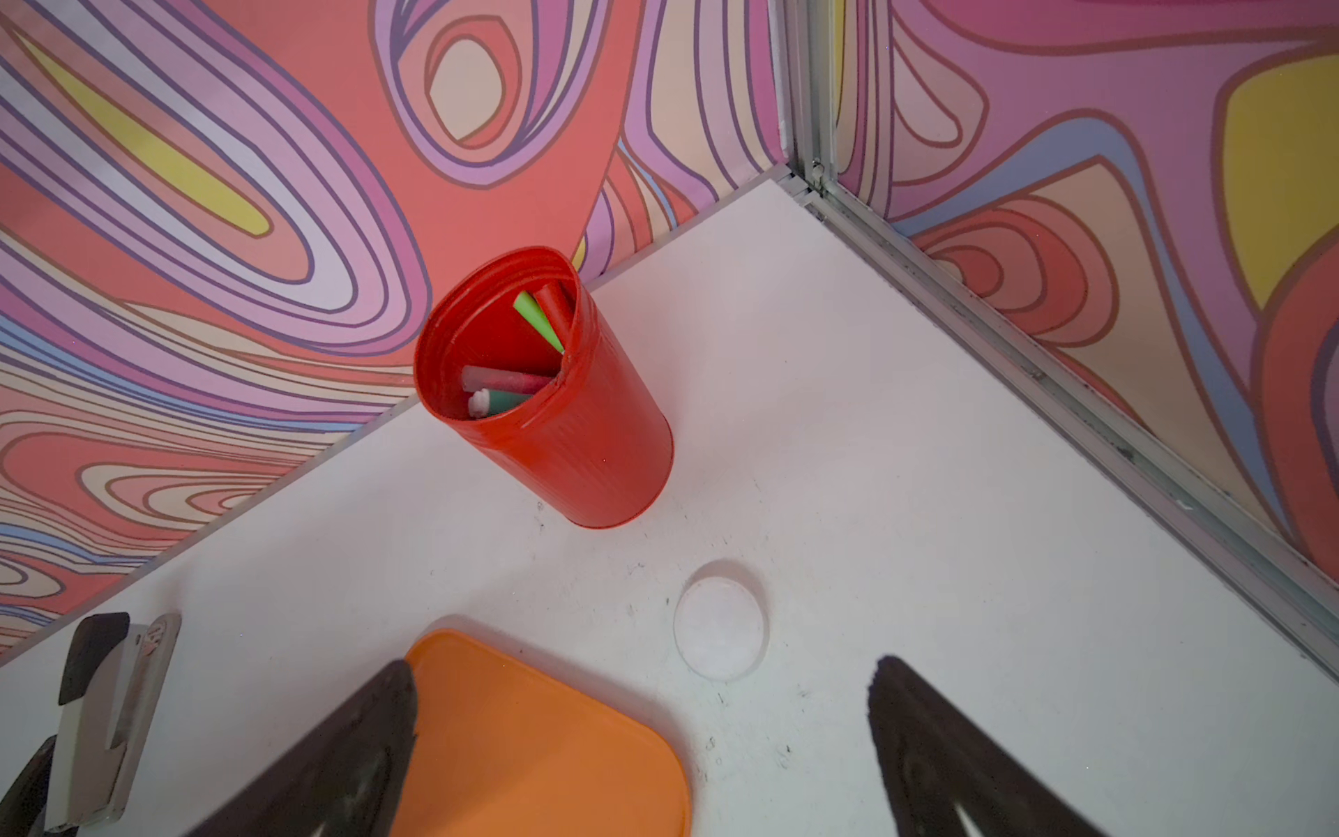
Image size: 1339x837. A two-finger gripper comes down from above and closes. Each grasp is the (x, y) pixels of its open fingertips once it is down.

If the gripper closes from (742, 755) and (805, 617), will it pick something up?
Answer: No

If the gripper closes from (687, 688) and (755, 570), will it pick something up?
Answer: Yes

